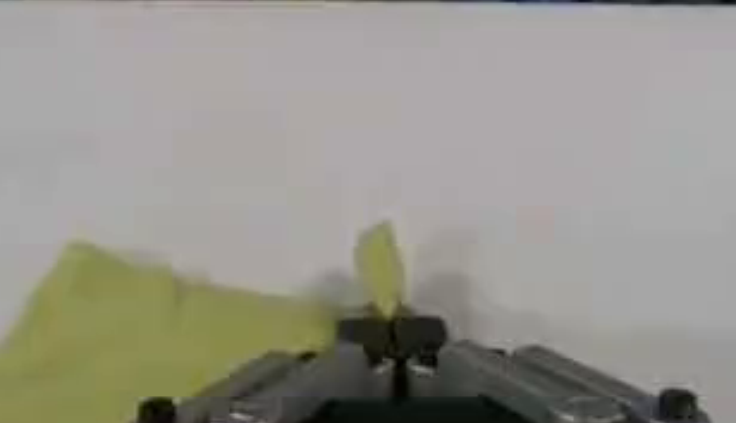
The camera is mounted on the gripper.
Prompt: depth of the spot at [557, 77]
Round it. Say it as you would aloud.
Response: thirty-two centimetres

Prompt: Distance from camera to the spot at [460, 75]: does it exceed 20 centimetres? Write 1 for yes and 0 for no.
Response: 1

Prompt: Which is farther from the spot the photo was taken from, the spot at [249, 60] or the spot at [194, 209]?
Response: the spot at [249, 60]

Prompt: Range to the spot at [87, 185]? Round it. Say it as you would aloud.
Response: twenty-eight centimetres

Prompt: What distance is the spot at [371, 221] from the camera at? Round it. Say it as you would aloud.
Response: twenty-six centimetres

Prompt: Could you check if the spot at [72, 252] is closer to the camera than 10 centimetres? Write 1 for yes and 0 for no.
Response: 0

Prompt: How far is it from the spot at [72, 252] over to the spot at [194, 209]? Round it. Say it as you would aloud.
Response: four centimetres

